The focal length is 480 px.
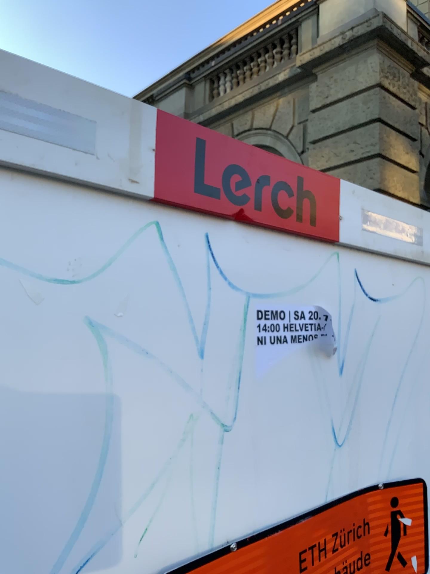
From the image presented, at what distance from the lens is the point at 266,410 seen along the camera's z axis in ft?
3.07

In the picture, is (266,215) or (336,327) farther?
(336,327)

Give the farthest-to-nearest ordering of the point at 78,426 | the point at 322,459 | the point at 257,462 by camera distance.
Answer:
the point at 322,459
the point at 257,462
the point at 78,426

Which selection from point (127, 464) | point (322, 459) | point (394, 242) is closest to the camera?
point (127, 464)

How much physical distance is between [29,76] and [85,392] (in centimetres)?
44

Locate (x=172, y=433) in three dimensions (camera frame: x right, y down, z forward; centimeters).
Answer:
(-7, 25, 79)

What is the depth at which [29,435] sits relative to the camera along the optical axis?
634mm

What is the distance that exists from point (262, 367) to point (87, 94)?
0.57 metres

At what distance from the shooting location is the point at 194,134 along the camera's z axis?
816mm

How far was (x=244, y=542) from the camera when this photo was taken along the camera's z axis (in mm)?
857

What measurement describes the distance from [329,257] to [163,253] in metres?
0.47

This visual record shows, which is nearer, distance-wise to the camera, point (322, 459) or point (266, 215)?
point (266, 215)

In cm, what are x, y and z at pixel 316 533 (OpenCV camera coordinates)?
(21, 52, 100)

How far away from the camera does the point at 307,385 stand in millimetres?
1025

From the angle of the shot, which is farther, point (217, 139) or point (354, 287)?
point (354, 287)

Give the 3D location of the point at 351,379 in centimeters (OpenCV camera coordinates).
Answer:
(32, 23, 113)

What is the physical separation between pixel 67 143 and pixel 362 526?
1.05 meters

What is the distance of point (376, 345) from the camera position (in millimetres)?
1230

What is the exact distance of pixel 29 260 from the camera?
65cm

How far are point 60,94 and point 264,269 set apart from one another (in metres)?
0.49

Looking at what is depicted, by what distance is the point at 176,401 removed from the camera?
2.61ft

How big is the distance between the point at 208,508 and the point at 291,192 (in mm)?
622

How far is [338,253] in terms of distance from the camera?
1141 millimetres
